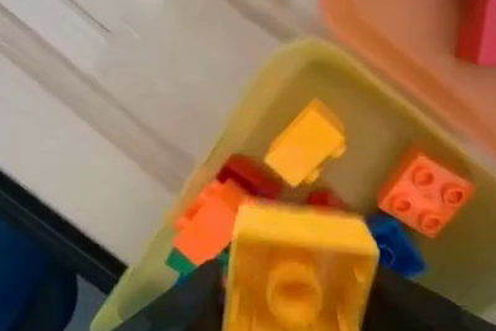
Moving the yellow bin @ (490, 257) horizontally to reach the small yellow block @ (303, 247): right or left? left
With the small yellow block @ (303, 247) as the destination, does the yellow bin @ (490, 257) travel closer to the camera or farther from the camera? closer
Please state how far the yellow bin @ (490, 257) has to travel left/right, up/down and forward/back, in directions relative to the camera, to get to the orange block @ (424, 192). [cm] left 3 centimetres, up 3 centimetres and forward 1 centimetre
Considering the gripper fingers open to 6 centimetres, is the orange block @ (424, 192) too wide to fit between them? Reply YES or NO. NO
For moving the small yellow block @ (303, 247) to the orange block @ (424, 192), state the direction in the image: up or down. up
